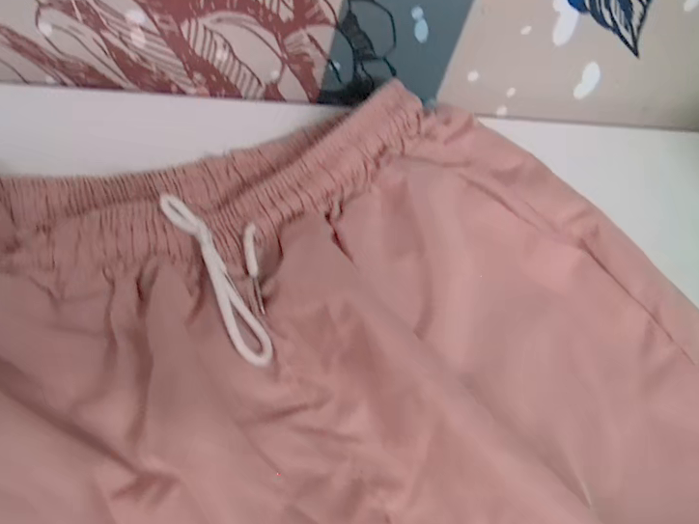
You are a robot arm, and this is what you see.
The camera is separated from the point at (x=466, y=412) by 35.7 cm.
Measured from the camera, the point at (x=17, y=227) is 33.1 cm away.
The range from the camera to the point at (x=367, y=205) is 42.2 cm.
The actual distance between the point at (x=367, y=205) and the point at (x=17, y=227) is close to 20.7 cm.
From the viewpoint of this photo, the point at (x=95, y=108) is 40.0 cm away.
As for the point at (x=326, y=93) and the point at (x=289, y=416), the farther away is the point at (x=326, y=93).
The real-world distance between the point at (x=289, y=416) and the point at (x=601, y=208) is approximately 27.5 cm.
